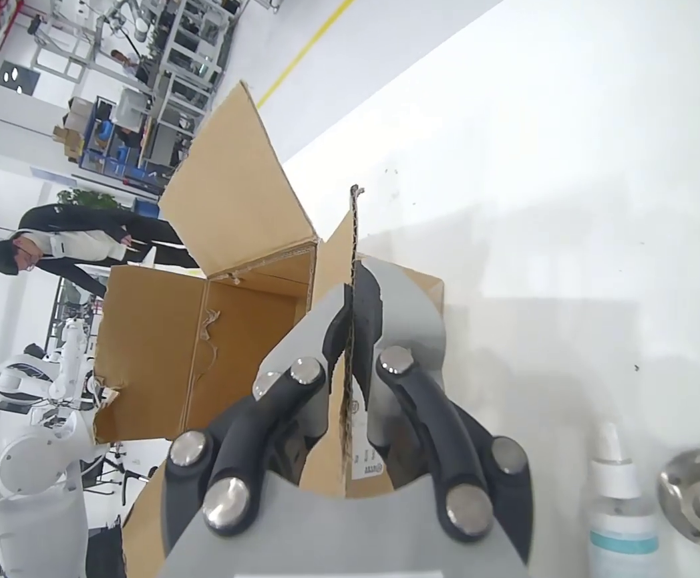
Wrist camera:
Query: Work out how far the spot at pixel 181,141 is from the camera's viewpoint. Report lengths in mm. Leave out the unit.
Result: 4687
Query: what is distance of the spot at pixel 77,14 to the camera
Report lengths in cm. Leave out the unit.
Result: 412.7
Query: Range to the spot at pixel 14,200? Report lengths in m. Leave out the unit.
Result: 5.044
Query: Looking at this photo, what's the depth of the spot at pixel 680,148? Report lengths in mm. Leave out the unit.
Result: 194
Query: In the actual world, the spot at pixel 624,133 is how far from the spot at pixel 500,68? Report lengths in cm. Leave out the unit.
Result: 15.2
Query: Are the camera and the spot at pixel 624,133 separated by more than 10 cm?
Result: yes
